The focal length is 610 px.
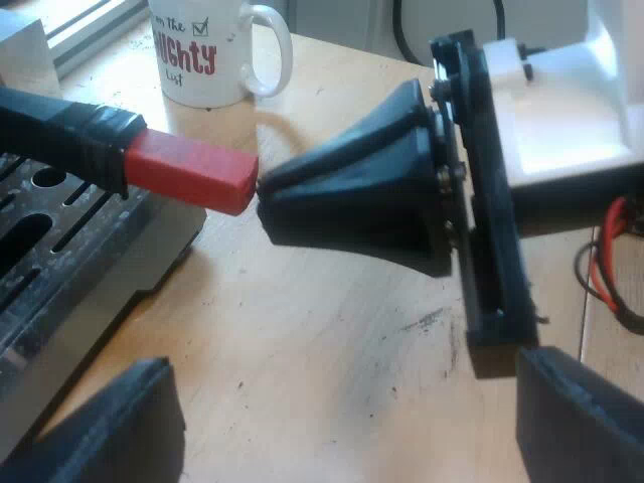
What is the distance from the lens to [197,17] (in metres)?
0.463

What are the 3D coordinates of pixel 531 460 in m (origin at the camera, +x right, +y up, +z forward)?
(0.037, -0.037, 0.113)

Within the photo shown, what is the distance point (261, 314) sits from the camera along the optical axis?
0.367m

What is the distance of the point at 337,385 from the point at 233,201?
0.497ft

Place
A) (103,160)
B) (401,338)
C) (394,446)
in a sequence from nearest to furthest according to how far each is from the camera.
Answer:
(103,160), (394,446), (401,338)

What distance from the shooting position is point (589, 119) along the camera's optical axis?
0.187m

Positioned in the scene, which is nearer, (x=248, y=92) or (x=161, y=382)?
(x=161, y=382)

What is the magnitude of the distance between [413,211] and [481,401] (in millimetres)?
174

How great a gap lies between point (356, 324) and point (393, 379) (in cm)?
4.3

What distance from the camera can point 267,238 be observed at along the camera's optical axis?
413 mm

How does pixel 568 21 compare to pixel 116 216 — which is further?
pixel 568 21

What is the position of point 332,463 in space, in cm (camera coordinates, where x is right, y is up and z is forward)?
(0.1, -10.3, 30.5)

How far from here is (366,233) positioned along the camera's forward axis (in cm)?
21.8

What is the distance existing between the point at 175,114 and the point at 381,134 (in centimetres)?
33.5

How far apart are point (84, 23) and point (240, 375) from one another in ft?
1.293

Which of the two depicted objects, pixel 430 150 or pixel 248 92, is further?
pixel 248 92

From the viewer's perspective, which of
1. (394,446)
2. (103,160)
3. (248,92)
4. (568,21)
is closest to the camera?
(103,160)

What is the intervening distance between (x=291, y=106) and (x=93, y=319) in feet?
0.928

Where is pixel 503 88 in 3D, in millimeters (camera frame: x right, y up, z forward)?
(54, 53, 191)

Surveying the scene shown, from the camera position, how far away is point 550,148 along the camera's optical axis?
0.188 metres

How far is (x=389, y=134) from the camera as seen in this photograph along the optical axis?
21.4 cm

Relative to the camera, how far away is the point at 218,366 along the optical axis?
0.339m

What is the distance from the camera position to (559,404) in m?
0.099
